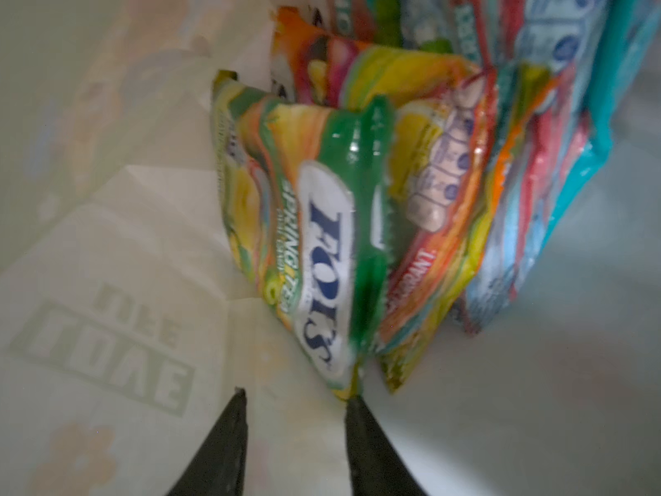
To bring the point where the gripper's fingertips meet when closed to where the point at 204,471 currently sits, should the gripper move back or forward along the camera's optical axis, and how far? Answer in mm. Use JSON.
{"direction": "back", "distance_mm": 34}

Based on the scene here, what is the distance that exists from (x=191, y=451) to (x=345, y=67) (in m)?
0.17

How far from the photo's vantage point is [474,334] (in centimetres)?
14.8

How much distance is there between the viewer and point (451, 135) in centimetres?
9.0

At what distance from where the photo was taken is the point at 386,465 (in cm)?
6.4

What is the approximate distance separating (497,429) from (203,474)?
0.13m

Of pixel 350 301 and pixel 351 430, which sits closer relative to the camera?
pixel 351 430

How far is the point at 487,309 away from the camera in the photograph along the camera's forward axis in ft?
0.44

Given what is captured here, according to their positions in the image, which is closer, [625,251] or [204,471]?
[204,471]

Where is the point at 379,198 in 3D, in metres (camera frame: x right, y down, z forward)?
(0.015, -0.015, 0.090)

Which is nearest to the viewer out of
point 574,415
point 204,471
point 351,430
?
point 204,471

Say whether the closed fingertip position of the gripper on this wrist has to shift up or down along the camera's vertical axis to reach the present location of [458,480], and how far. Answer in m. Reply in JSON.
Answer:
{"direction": "down", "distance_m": 0.049}

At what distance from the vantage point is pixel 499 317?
14.5 cm

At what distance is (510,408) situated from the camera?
134 mm

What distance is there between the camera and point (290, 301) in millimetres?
127

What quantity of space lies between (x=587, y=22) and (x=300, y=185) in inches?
3.55

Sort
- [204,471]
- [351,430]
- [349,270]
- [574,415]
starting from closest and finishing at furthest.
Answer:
[204,471] < [351,430] < [349,270] < [574,415]

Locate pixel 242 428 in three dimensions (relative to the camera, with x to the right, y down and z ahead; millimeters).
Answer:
(-27, 51, 81)

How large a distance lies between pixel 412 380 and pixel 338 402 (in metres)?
0.04

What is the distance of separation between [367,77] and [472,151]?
0.05m

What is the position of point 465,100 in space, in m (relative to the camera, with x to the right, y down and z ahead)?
(0.039, -0.041, 0.088)

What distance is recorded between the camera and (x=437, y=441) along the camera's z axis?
143 mm

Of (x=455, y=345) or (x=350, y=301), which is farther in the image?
(x=455, y=345)

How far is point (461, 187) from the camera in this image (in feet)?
0.30

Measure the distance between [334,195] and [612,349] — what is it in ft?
0.41

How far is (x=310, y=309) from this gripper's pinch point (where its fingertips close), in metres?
0.04

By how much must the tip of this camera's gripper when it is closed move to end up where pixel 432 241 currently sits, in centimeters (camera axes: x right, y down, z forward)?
(4.6, -5.2, 0.4)
